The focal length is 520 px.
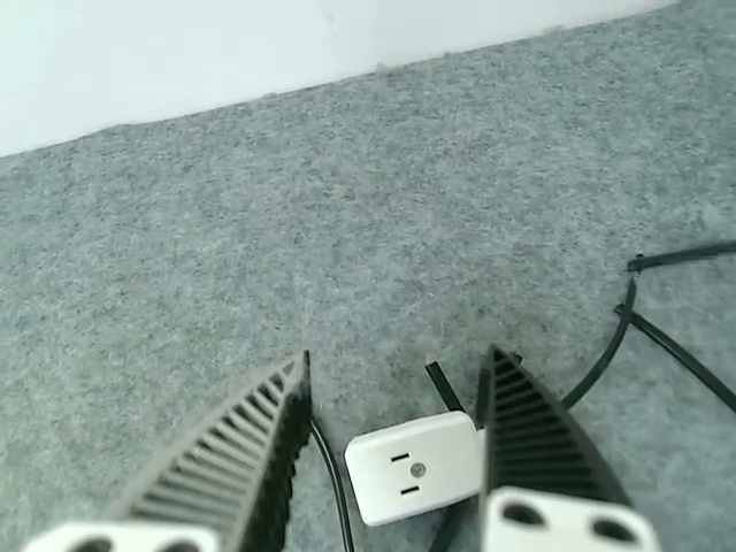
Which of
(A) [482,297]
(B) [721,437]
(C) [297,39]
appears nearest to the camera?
(B) [721,437]

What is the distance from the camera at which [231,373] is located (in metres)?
0.243

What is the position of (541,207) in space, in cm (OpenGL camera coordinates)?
(9.4, 3.7, -27.9)

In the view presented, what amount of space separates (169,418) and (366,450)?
9.8 centimetres

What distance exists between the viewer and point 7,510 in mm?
218

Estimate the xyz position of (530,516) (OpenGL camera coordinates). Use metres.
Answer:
(0.024, -0.035, -0.075)

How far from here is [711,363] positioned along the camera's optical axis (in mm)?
223

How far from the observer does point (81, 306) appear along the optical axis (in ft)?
0.893

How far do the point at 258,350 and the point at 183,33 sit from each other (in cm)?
19.9

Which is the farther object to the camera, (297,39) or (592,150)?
(297,39)

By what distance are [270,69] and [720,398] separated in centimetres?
30.6

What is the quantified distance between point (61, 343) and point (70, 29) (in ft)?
0.587

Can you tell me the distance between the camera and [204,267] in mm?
279

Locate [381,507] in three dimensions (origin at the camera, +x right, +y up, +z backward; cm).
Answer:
(0.6, -8.3, -18.8)

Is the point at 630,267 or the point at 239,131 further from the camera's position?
the point at 239,131

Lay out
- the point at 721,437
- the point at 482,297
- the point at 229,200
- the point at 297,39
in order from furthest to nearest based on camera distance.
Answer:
1. the point at 297,39
2. the point at 229,200
3. the point at 482,297
4. the point at 721,437

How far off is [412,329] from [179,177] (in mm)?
176

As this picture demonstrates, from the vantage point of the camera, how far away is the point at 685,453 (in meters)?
0.205

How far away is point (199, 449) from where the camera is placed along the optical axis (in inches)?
3.64

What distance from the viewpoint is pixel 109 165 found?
329mm

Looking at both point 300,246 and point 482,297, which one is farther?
point 300,246

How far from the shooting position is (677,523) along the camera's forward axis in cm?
19.2

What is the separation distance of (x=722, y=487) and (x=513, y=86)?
24.7 cm
